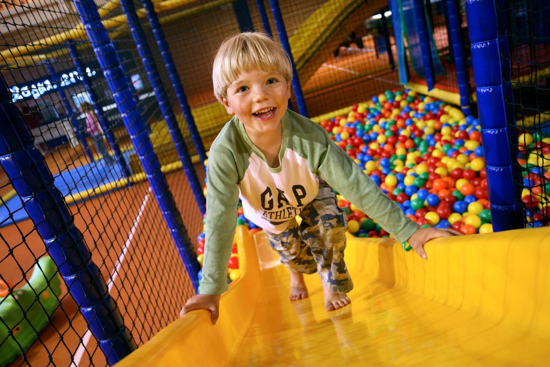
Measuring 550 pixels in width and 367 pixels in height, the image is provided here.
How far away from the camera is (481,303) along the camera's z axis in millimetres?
891

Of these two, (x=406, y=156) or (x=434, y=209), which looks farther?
(x=406, y=156)

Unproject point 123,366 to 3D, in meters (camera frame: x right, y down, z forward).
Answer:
(-0.28, 0.34, 0.74)

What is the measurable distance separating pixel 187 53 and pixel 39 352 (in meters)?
7.34

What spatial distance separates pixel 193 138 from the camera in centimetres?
335

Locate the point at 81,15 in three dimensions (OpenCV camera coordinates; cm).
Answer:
(-85, -74, 179)

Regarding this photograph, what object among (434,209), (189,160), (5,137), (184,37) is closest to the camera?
(5,137)

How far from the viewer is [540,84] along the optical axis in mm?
3076

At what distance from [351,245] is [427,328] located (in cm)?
84

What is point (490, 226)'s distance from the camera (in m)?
1.95

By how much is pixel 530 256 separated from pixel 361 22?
4.53 meters

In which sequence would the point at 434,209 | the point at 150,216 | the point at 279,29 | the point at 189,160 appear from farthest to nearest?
the point at 150,216
the point at 279,29
the point at 189,160
the point at 434,209

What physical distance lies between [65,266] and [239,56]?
2.50ft

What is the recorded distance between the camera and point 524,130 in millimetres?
1309

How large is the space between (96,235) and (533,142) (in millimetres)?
3531

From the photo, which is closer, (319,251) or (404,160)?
(319,251)

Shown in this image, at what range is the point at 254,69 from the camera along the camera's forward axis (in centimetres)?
104

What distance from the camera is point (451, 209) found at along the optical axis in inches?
89.4

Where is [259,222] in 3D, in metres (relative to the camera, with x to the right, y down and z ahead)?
(-0.05, 0.13, 1.37)

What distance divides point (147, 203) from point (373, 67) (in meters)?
4.80

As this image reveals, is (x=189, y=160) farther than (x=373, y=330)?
Yes

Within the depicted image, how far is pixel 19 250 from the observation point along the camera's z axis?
395 centimetres

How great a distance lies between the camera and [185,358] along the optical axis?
88cm
